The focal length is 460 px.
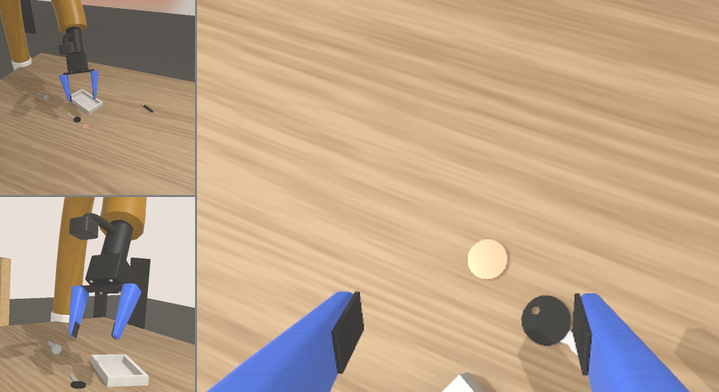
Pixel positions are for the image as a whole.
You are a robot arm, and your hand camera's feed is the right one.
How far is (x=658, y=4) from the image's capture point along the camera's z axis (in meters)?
0.241

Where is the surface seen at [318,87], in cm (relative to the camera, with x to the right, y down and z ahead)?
(-7.8, -6.1, 27.6)

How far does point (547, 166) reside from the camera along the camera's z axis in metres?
0.230

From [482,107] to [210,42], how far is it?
0.177 meters

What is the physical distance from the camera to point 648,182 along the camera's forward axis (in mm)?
216

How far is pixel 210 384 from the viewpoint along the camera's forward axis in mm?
239

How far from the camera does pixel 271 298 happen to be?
24.5 cm

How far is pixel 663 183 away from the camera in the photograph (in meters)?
0.214

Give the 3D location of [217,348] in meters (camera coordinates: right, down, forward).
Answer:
(-0.122, 0.078, 0.244)

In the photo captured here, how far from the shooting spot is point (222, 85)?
292 mm

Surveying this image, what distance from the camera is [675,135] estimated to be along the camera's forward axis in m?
0.219

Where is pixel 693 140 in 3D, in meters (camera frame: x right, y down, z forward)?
(0.114, -0.027, 0.216)

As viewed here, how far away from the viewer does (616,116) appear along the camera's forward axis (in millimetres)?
229
